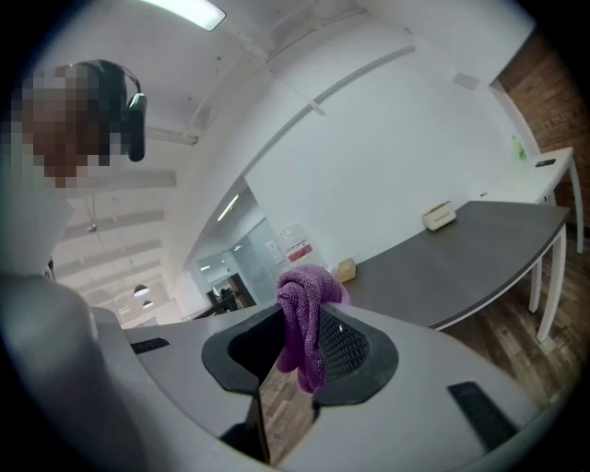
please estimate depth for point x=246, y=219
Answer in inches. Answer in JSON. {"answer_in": 150.5}
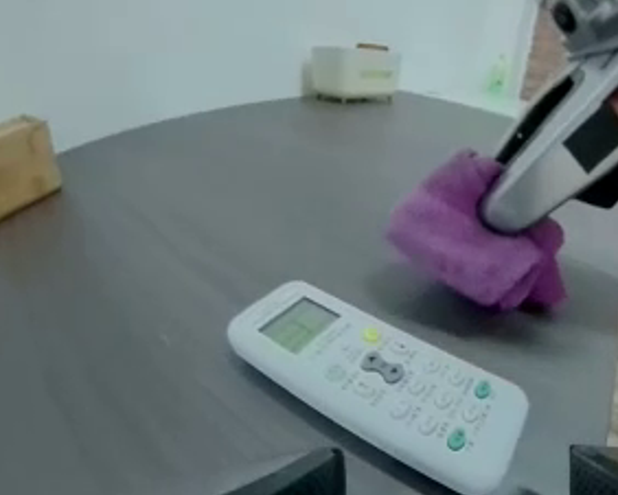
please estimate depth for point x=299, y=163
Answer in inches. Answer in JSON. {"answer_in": 16.1}
